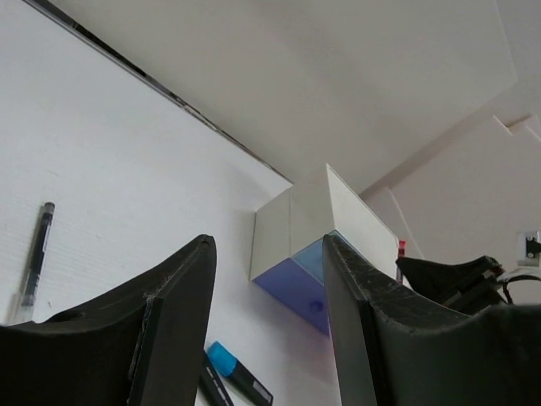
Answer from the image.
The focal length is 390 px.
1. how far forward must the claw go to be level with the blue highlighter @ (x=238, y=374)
4cm
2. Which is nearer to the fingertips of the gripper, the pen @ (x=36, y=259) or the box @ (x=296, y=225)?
the pen
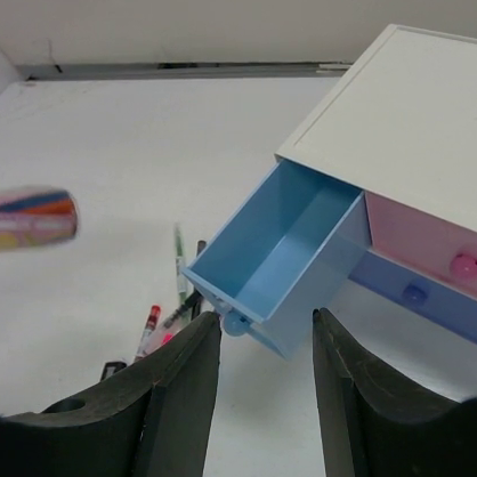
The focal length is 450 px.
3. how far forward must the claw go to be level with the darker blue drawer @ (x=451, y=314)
12cm
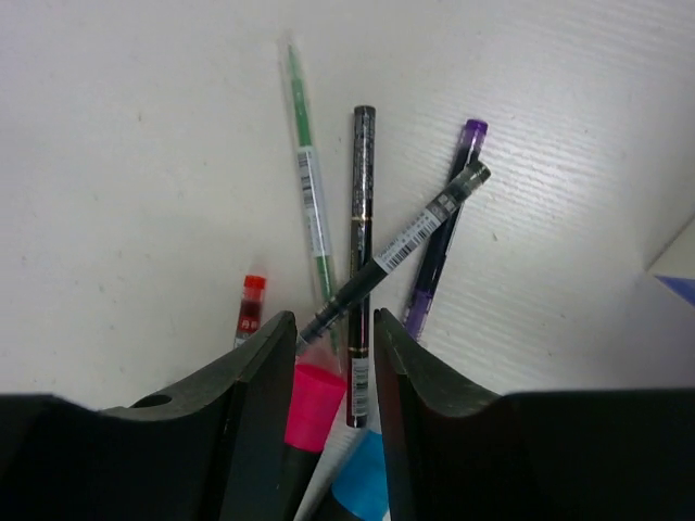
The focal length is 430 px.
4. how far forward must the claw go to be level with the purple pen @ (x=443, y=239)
4cm
